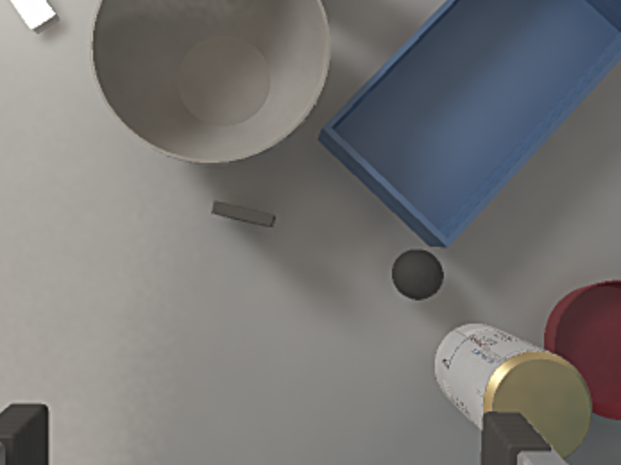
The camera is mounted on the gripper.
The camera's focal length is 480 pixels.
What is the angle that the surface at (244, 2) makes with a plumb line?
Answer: 41 deg
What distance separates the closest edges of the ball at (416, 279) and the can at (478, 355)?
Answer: 4.0 centimetres
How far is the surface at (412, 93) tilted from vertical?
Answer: 90 deg
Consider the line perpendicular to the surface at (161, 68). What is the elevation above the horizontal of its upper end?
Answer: 50 deg
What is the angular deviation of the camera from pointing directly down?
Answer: 4 deg
